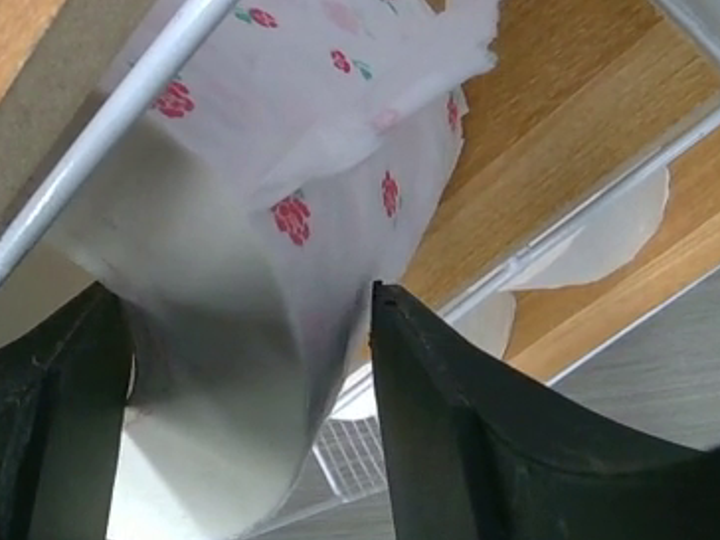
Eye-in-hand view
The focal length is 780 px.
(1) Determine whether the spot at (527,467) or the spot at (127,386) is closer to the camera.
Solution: The spot at (527,467).
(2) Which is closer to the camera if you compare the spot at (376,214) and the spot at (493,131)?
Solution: The spot at (376,214).
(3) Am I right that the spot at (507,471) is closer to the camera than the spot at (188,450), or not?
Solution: Yes.
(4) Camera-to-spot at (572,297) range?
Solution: 44.7 cm.
